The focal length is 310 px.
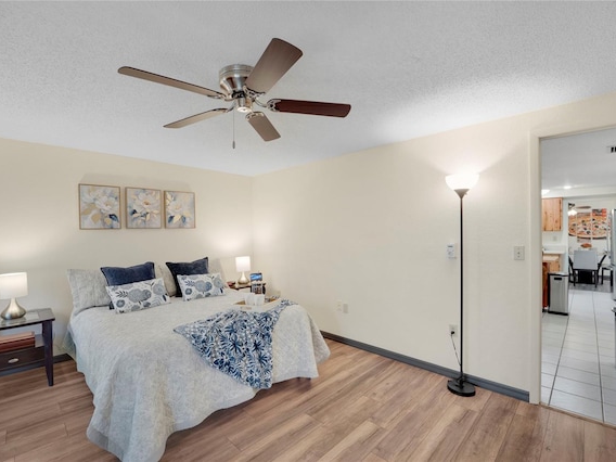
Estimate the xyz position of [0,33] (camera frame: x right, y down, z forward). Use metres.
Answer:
(-1.47, -0.94, 1.48)

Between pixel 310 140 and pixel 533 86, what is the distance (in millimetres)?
1867

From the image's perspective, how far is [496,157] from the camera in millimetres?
2690

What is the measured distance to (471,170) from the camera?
111 inches

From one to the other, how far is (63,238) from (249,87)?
306cm

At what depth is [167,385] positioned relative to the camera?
6.77ft

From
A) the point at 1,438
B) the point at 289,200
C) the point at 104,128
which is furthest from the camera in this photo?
the point at 289,200

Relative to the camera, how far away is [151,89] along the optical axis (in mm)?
2072

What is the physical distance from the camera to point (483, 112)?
2.52 meters

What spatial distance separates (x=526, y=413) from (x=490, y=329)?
25.3 inches

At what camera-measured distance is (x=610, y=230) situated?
650 cm

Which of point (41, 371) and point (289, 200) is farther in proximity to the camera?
point (289, 200)

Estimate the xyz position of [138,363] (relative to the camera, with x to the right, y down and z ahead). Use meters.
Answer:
(-1.08, 0.84, 1.97)

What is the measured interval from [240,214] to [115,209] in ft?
5.72

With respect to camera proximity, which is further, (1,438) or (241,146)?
(241,146)

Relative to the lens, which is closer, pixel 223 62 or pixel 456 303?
pixel 223 62

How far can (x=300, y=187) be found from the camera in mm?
4340

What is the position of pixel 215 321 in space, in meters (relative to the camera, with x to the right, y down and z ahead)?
(-0.74, 0.72, 2.47)

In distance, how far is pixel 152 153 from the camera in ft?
12.0

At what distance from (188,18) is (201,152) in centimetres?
233

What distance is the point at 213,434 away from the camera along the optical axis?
2.18m

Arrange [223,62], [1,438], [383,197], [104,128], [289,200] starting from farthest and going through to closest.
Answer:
[289,200] → [383,197] → [104,128] → [1,438] → [223,62]

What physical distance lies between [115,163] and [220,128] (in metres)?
1.75
